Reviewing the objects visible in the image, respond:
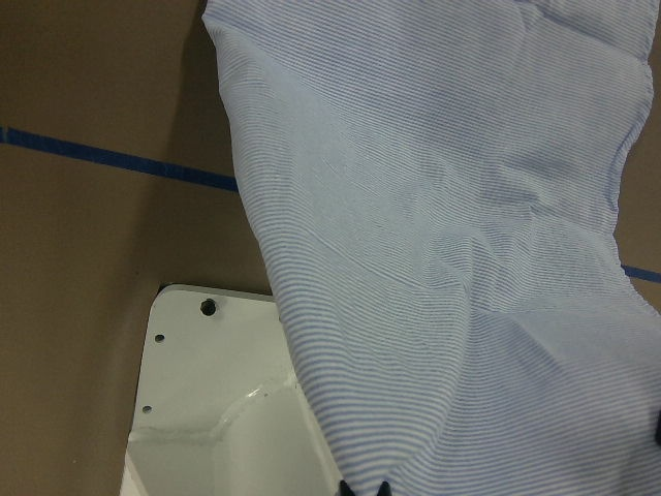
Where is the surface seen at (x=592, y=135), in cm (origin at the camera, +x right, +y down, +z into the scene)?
(21.8, -9.6, 39.9)

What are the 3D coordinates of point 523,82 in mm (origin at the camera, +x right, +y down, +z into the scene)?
(146, -128, 365)

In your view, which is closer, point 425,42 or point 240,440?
point 425,42

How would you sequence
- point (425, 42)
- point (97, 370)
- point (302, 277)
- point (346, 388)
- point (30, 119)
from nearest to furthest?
point (346, 388)
point (302, 277)
point (30, 119)
point (425, 42)
point (97, 370)

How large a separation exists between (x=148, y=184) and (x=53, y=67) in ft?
0.295

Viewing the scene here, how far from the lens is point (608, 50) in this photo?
38.7cm

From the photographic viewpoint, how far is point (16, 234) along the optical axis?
0.322m

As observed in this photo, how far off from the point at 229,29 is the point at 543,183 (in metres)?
0.266

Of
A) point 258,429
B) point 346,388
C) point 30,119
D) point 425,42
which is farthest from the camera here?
point 258,429

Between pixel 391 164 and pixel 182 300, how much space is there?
7.05 inches

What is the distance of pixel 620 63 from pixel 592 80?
3.0cm

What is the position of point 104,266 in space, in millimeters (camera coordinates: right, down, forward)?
(-161, 11, 342)

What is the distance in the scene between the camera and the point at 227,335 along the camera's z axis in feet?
1.199

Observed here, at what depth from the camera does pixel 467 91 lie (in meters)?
0.352

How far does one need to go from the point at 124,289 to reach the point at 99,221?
0.172 ft

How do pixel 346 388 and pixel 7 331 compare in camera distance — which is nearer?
pixel 346 388

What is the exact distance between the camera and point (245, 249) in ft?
1.191

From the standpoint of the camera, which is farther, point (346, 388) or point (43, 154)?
point (43, 154)

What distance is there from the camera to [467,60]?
13.60 inches

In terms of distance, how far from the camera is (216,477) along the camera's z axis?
37.7cm

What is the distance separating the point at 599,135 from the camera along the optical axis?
15.84 inches

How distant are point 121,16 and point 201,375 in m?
0.257

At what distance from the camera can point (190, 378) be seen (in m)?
0.371
